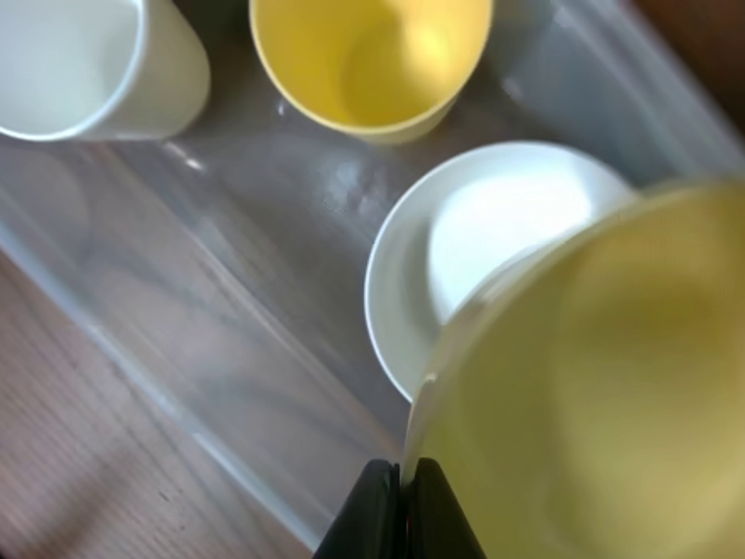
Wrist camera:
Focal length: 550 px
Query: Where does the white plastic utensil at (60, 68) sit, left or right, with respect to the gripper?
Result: left
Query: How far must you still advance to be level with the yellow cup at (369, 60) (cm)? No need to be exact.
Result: 20
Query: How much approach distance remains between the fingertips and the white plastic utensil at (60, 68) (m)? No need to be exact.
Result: 0.15
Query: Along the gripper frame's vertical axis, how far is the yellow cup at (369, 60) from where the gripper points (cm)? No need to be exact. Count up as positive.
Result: 7
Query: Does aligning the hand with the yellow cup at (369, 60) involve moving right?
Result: no
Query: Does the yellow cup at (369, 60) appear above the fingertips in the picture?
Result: yes
